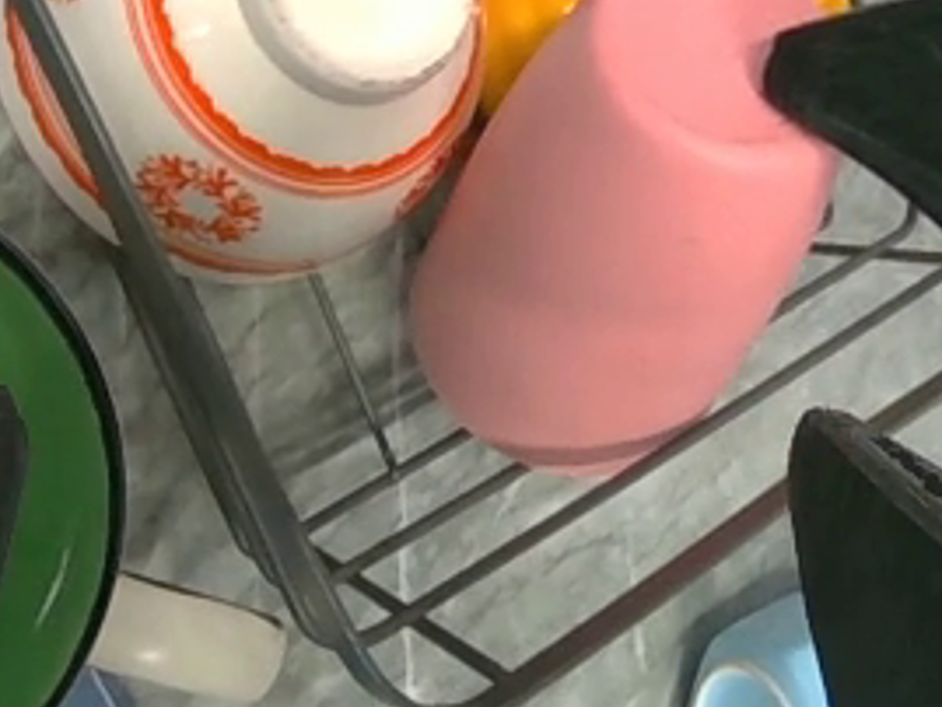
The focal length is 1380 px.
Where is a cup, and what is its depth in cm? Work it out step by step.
Pixel: (635, 215)
Edge pixels: (493, 124), (781, 297)
Size in the image = sqrt((781 - 493)**2 + (297 - 124)**2) = 336 px
Physical size ~ 6.6 cm
Depth = focal length * physical size / size in the image = 1380 * 6.6 / 336 = 27.1 cm
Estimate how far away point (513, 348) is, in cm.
28.6
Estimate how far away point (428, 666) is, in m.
0.36
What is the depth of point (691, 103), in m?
0.24
